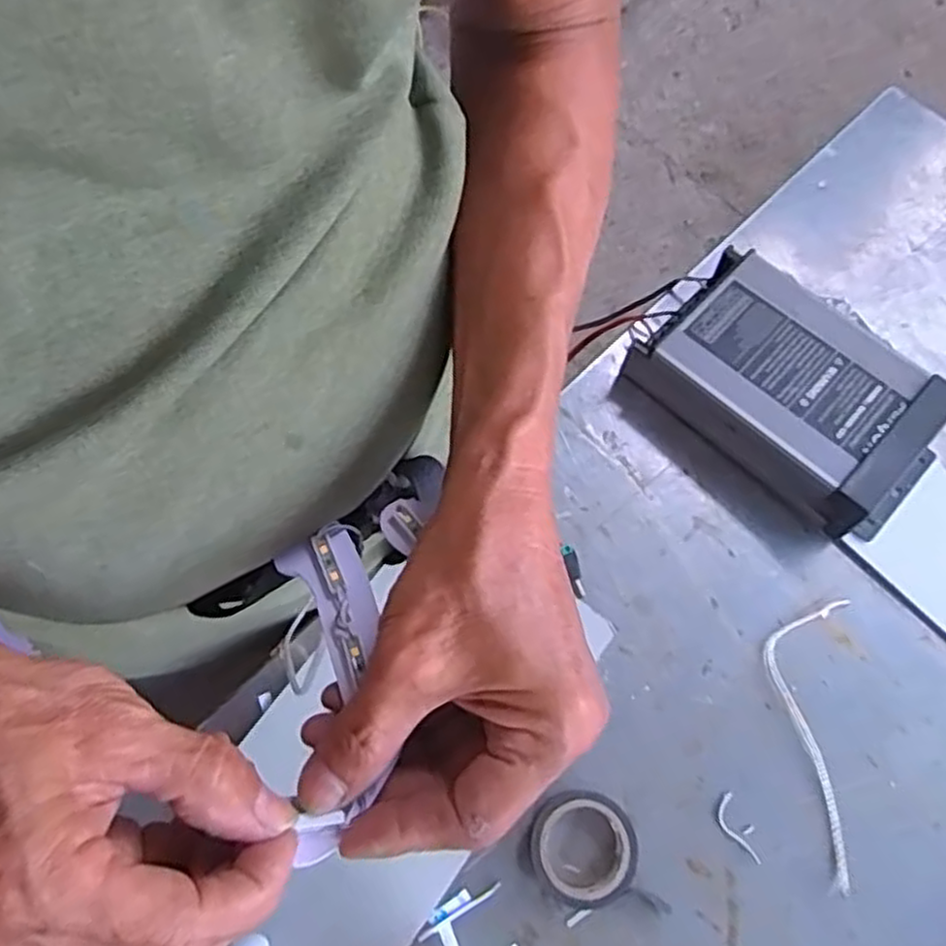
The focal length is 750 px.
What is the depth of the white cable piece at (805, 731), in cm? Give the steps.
Edge pixels: (840, 598), (842, 895)
Physical size ≈ 17.5 cm
Size in the image = √((842 − 840)² + (895 − 598)²) = 297 px
Distance from the camera = focal length × physical size / size in the image = 750 × 17.5 / 297 = 44.2 cm
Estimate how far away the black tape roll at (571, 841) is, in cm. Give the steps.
Edge pixels: (578, 790), (578, 910)
Physical size ≈ 6.6 cm
Size in the image = 910 − 790 = 120 px
Distance from the camera = focal length × physical size / size in the image = 750 × 6.6 / 120 = 41.2 cm
